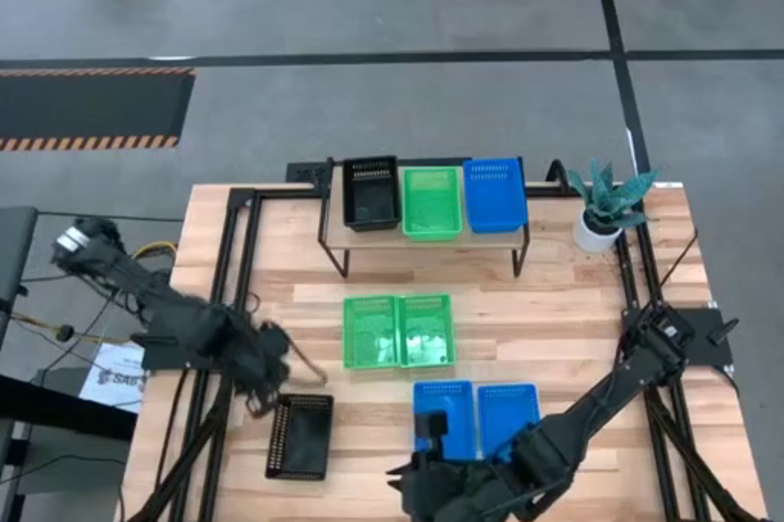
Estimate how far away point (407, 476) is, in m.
0.59
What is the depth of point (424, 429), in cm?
63.3
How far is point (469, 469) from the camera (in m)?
0.60
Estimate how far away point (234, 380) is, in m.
0.79
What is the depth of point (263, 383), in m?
0.70
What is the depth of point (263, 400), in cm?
78.0
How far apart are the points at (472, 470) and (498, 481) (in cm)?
6.0
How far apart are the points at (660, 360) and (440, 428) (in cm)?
29.5
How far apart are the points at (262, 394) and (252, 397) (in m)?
0.01
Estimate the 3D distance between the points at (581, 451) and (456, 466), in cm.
16.1
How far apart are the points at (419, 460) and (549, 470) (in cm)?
18.4
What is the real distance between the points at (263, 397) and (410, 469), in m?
0.28
